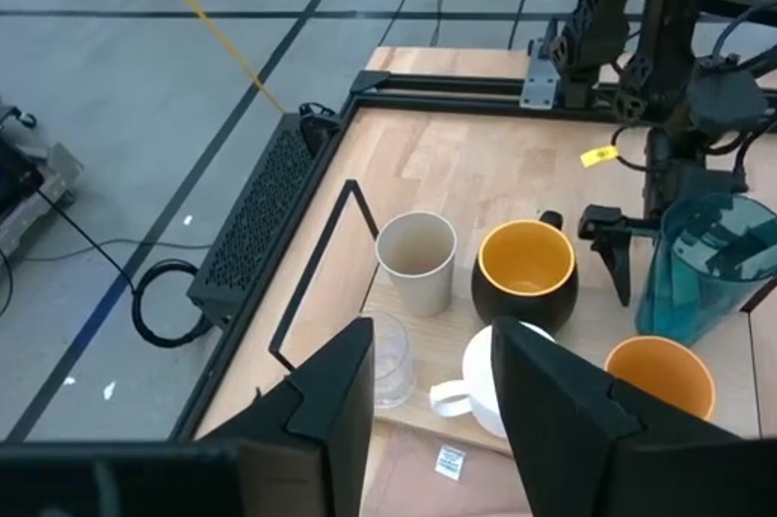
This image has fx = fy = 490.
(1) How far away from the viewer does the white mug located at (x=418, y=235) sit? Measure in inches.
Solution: The depth is 20.6 inches.
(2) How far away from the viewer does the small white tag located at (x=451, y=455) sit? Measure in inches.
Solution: The depth is 20.1 inches.
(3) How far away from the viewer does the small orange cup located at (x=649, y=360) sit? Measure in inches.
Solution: The depth is 16.2 inches.
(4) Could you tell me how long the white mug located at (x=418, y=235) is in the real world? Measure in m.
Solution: close to 0.116 metres
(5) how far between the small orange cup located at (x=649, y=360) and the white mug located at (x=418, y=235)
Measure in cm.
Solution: The distance is about 24.6 centimetres.
